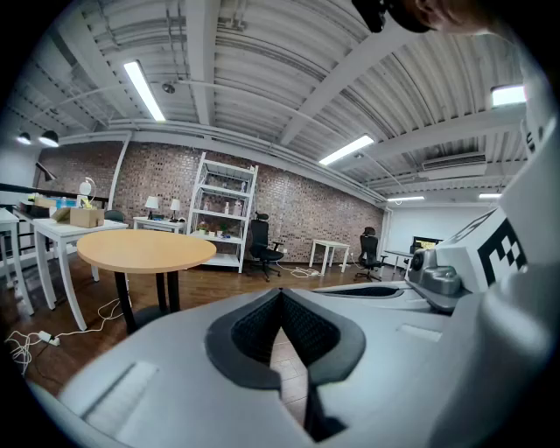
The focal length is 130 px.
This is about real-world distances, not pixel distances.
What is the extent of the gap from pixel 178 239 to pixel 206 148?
2.409 meters

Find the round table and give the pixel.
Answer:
(146, 249)

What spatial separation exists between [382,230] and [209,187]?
6.291 metres

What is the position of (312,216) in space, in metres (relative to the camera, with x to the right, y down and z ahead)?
(0.918, -0.183, 3.483)

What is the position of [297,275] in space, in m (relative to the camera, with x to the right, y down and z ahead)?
(0.406, 1.106, 2.673)

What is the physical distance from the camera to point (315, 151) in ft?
10.056

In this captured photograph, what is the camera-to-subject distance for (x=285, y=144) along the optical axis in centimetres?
255.8

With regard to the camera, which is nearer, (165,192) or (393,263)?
(165,192)

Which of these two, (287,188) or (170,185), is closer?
(170,185)

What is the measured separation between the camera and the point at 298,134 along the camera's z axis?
8.228 ft

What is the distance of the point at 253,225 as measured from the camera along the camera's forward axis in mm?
2462

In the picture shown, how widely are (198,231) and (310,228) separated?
8.774 feet

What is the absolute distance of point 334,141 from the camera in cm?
248.4

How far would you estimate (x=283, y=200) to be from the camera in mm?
3168

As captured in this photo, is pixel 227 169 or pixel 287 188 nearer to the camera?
pixel 227 169

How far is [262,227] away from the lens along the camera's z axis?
8.636 feet

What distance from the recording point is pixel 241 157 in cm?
274.2

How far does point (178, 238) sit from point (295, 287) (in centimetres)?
186.9
